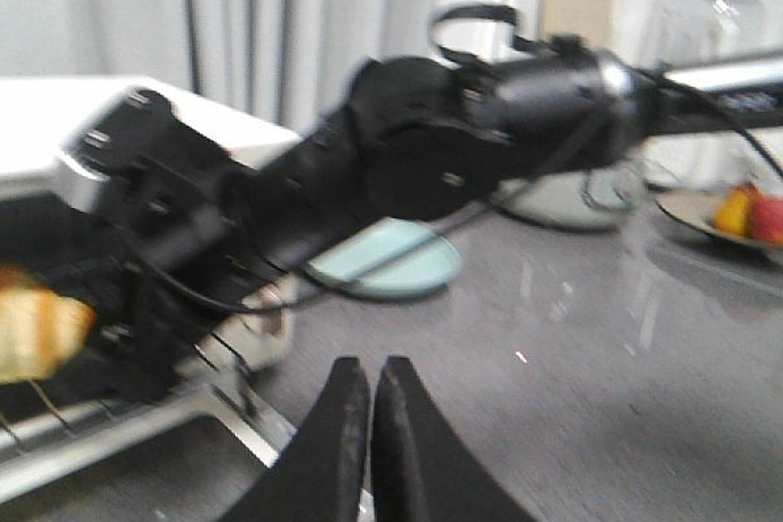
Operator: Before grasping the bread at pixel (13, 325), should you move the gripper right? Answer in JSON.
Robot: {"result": false}
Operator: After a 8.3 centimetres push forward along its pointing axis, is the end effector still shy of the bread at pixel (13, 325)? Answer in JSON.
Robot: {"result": true}
